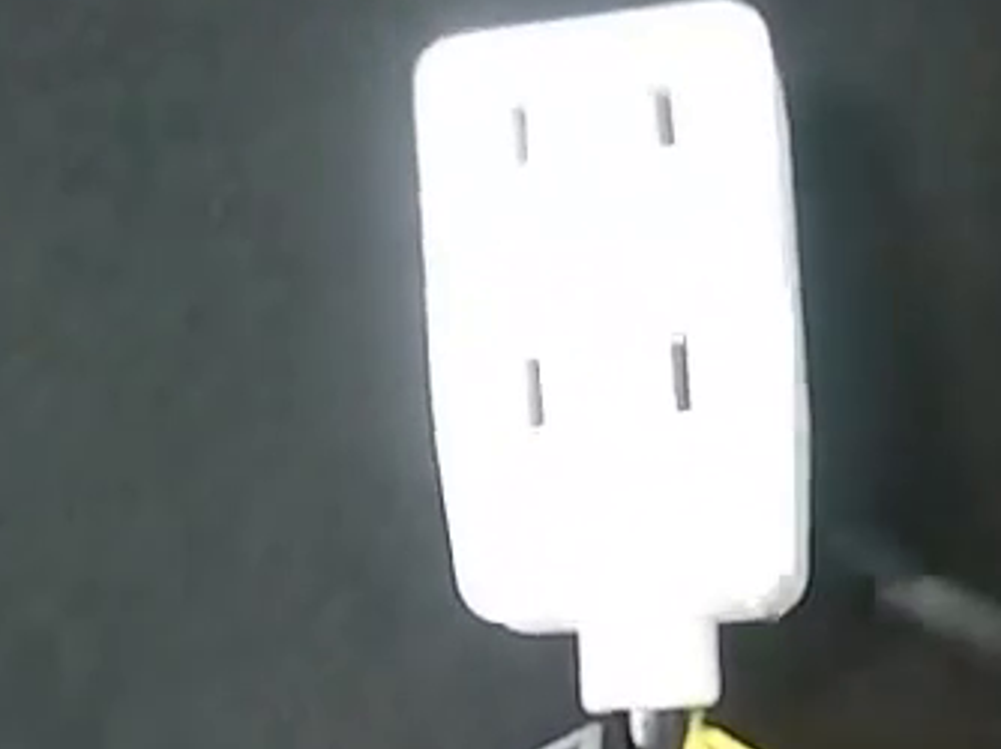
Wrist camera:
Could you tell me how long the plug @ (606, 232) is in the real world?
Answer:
5.6 centimeters
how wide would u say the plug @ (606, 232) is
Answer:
2.9 centimeters
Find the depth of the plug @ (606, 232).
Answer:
10.7 centimeters
